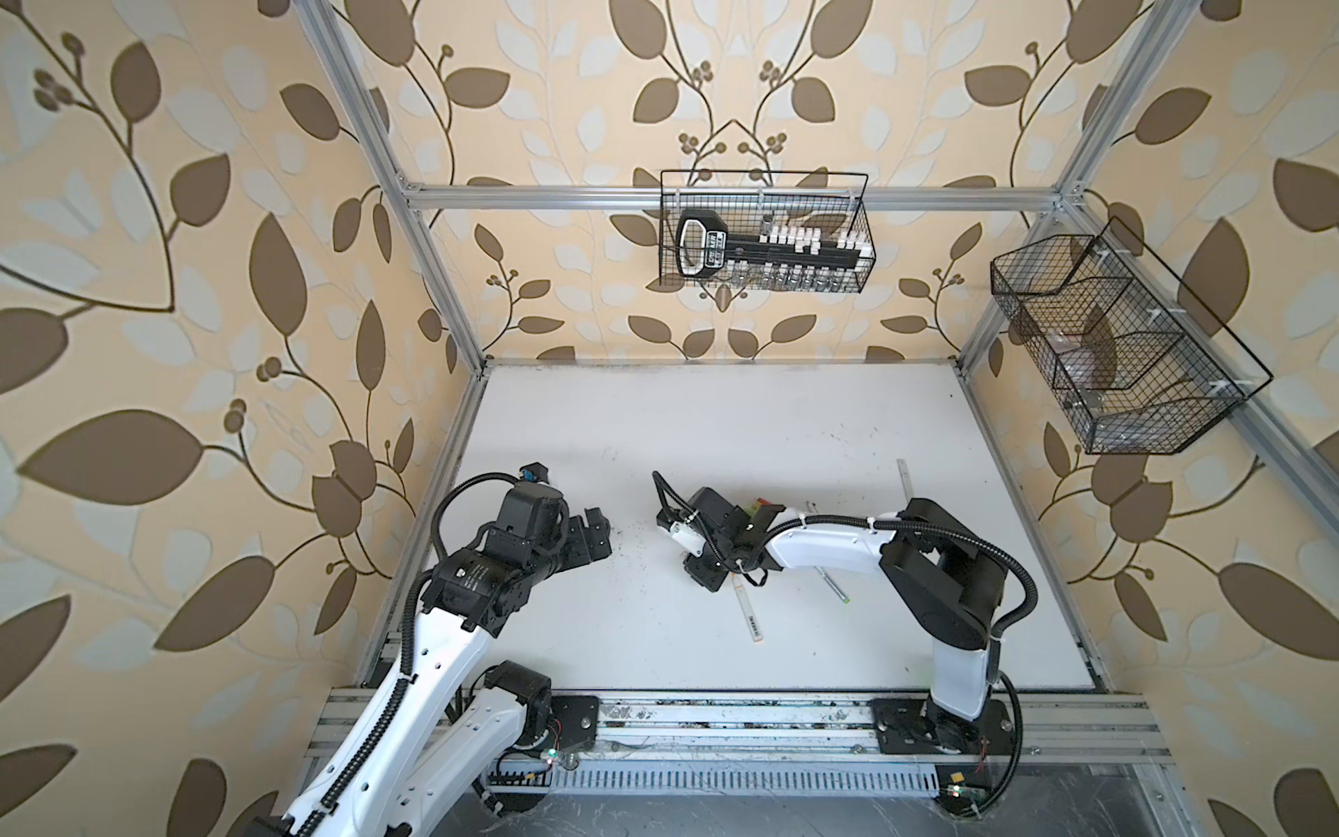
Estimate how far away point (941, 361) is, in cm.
125.0
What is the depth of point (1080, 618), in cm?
89.3
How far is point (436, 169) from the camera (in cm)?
93.5
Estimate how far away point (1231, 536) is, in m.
0.65
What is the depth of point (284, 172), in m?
0.71
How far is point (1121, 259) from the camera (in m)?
0.79
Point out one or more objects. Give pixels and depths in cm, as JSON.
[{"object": "black white tool in basket", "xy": [704, 247], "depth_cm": 86.5}, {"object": "back wire basket", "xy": [806, 231], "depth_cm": 83.1}, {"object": "aluminium base rail", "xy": [625, 725], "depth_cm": 76.2}, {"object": "aluminium cage frame", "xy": [1161, 312], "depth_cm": 70.9}, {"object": "side wire basket", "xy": [1137, 362], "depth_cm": 74.3}]
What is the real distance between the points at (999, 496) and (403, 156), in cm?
128.4
